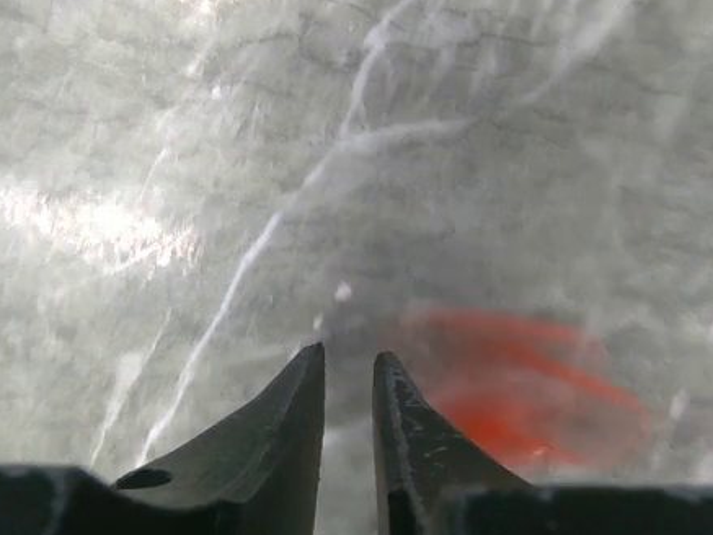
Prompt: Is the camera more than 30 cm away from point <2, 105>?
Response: nope

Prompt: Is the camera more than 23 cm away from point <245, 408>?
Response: nope

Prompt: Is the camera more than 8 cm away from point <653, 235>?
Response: yep

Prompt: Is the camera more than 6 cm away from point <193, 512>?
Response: nope

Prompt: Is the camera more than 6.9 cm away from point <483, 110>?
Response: yep

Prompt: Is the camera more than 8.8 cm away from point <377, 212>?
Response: yep

